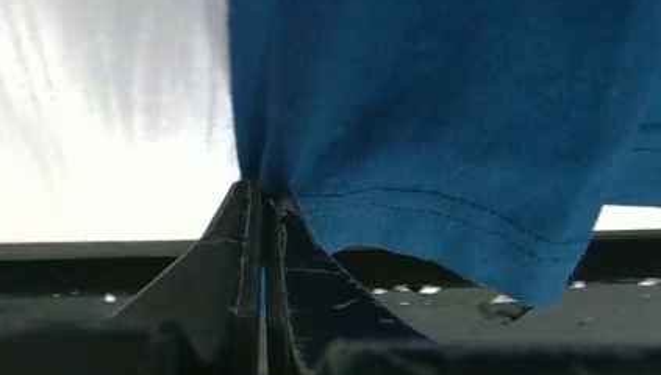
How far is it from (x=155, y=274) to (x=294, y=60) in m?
0.100

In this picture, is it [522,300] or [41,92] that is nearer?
[41,92]

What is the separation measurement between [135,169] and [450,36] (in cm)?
8.2

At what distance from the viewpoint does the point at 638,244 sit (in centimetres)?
21.8

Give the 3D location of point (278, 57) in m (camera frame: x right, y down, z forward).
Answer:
(-0.010, -0.025, 0.126)

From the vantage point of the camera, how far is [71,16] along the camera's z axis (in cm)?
12.7

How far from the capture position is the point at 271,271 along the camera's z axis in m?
0.099

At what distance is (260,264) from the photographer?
0.102 meters

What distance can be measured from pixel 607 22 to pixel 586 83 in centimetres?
1.4

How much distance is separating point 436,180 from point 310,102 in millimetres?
38

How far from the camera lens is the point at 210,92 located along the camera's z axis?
0.147 m

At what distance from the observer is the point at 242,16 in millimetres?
124

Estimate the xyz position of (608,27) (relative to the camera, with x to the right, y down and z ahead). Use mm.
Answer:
(52, -31, 131)

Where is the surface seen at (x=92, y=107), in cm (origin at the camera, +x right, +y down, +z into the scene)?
(-5.3, -1.8, 14.6)

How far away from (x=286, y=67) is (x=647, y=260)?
0.151 metres

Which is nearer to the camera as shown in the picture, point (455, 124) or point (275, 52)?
point (275, 52)

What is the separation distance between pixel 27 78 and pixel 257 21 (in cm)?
5.4

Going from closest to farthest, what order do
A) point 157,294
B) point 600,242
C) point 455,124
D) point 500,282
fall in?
1. point 157,294
2. point 455,124
3. point 500,282
4. point 600,242

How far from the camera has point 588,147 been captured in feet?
0.487

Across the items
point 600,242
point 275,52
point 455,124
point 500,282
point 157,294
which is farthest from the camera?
point 600,242

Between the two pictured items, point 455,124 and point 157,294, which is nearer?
point 157,294

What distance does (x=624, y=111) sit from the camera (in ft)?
0.475

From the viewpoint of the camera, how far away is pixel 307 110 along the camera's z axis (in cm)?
13.4
